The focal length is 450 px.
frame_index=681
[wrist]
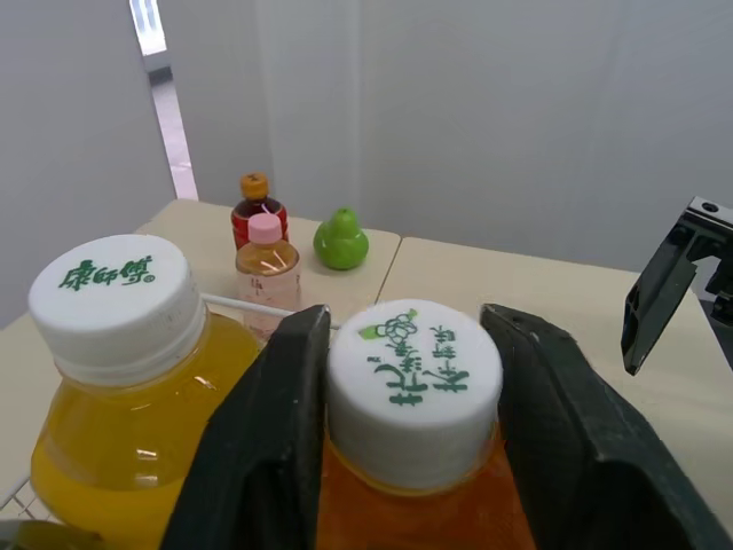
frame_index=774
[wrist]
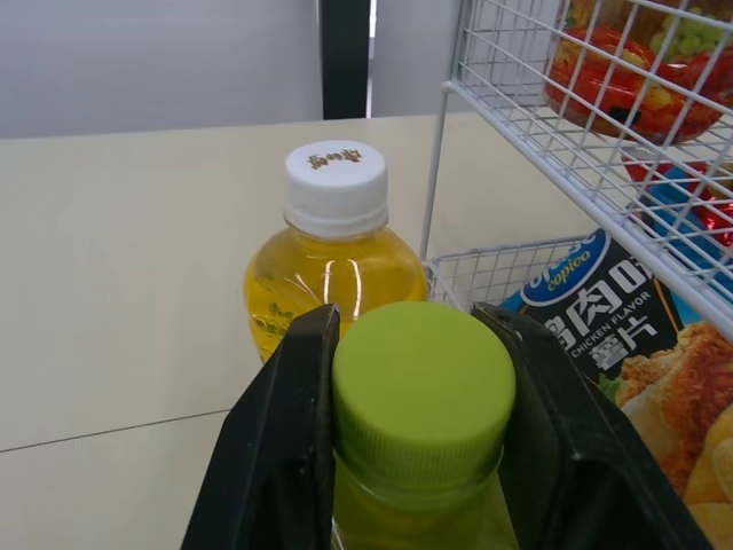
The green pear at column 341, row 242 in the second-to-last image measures 6.9 cm across.
